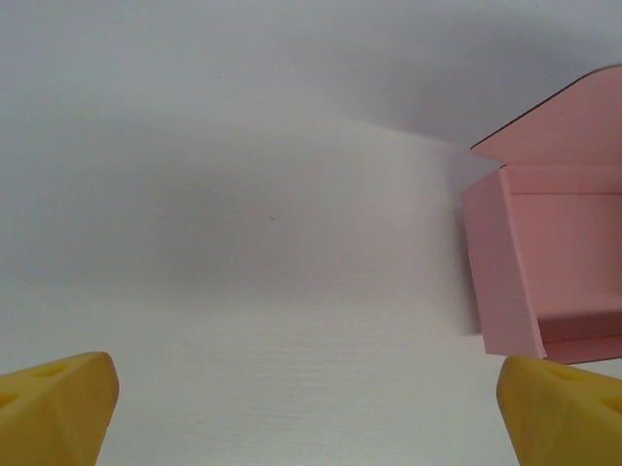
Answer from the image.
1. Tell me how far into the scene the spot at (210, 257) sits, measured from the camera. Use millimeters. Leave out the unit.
211
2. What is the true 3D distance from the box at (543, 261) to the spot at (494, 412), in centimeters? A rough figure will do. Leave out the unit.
10
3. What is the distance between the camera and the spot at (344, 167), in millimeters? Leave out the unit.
245
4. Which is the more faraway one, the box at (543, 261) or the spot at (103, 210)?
box at (543, 261)
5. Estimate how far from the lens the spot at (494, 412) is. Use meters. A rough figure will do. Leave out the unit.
0.23
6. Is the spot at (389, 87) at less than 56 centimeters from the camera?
yes
